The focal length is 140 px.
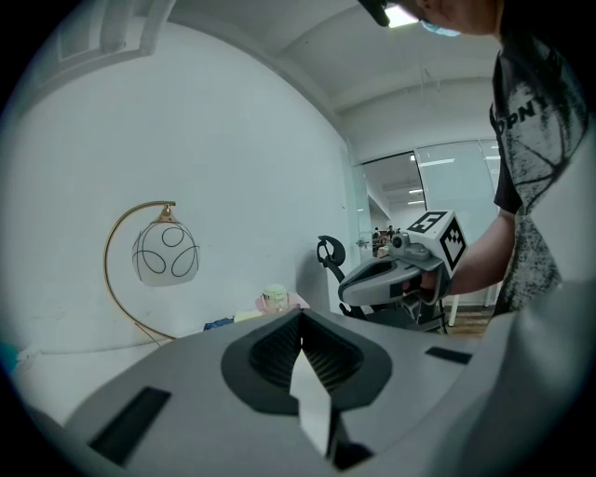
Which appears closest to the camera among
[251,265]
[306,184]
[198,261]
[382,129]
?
[198,261]

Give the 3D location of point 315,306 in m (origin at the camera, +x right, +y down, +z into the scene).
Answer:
(0.118, 0.502, 0.969)

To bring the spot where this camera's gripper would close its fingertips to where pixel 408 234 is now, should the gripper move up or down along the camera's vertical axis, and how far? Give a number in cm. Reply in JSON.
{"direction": "up", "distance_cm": 5.9}

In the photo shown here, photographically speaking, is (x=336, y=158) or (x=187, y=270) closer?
(x=187, y=270)

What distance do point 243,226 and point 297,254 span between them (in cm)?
38.3

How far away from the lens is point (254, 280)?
62.1cm

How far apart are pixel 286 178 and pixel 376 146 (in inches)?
78.82

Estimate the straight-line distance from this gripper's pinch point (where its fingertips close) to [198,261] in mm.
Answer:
503

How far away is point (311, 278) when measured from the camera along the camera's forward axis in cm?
95.3

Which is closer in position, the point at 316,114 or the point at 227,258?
the point at 227,258

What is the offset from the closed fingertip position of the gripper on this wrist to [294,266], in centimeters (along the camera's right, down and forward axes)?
(-3.5, 11.6, 72.2)

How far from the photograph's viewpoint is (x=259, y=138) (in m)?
0.666

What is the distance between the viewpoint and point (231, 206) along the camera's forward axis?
1.825 feet

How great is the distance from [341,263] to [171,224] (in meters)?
0.695

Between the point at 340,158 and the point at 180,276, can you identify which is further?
the point at 340,158

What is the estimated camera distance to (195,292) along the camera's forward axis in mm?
422

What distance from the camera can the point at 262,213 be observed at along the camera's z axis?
67.7cm

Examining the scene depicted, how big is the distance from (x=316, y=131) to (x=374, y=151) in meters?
1.326

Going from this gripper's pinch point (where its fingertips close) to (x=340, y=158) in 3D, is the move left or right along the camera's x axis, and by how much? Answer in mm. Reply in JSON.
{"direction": "right", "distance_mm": 484}

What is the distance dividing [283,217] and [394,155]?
2136 mm

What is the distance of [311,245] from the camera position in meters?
0.968

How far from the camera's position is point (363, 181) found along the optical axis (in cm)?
197.3

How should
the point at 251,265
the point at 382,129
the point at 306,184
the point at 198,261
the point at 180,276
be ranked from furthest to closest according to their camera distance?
the point at 382,129 → the point at 306,184 → the point at 251,265 → the point at 198,261 → the point at 180,276

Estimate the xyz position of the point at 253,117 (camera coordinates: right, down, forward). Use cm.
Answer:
(-25.8, -68.9, 63.2)

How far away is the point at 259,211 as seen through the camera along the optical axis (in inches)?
26.17

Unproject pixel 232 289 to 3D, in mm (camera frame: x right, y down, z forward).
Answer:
(-279, 211, 536)

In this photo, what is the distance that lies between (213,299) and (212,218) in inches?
12.46
